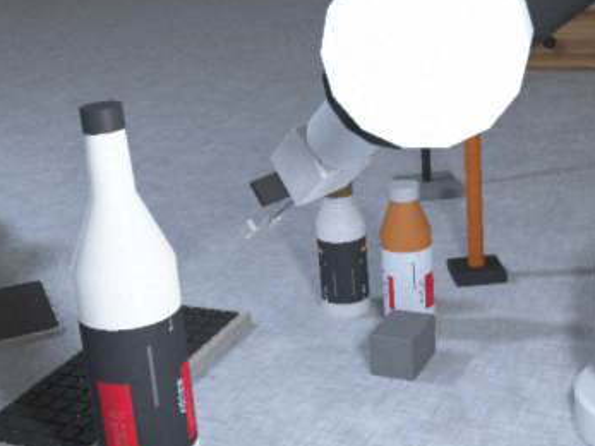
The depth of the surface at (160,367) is 713 mm.
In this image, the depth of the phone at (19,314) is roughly 1097 mm.
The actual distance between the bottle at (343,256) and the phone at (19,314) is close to 367 mm.
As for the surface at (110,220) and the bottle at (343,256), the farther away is the bottle at (343,256).
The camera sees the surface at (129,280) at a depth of 685 mm.
